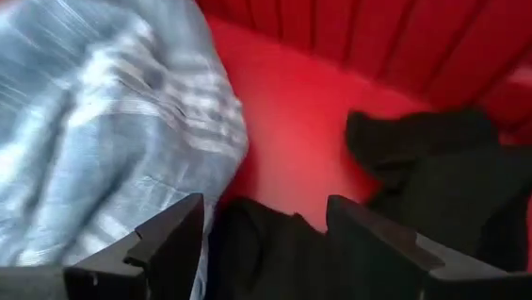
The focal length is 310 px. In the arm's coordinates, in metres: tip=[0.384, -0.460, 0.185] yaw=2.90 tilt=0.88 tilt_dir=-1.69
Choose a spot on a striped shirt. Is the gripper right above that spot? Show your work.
Striped shirt: pixel (73, 125)
Going straight down, the gripper lands at: (275, 257)
Offset right in the image ≈ -0.114 m
Offset up in the image ≈ 0.069 m
Image right, in the arm's axes = (cos(yaw), sin(yaw)) = (cos(2.90), sin(2.90)) = (-0.971, 0.239)
Image up, in the arm's axes = (-sin(yaw), cos(yaw)) = (-0.239, -0.971)
Move = offset right × image right + offset up × image up = -0.114 × (-0.971, 0.239) + 0.069 × (-0.239, -0.971) = (0.094, -0.094) m
New position = tip + move = (0.384, -0.460) + (0.094, -0.094) = (0.478, -0.554) m
Distance to move = √(0.094² + (-0.094)²) = 0.133 m
Lined up (within 0.02 m)? 0.133 ≥ 0.02, so no
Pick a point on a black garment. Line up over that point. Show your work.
Black garment: pixel (442, 188)
Going straight down, the gripper lands at: (275, 257)
Offset right in the image ≈ 0.104 m
Offset up in the image ≈ 0.037 m
Image right, in the arm's axes = (cos(yaw), sin(yaw)) = (cos(2.90), sin(2.90)) = (-0.971, 0.239)
Image up, in the arm's axes = (-sin(yaw), cos(yaw)) = (-0.239, -0.971)
Move = offset right × image right + offset up × image up = 0.104 × (-0.971, 0.239) + 0.037 × (-0.239, -0.971) = (-0.110, -0.011) m
New position = tip + move = (0.384, -0.460) + (-0.110, -0.011) = (0.274, -0.471) m
Distance to move = √((-0.110)² + (-0.011)²) = 0.111 m
Lined up to begin with (within 0.02 m)? 0.111 ≥ 0.02, so no
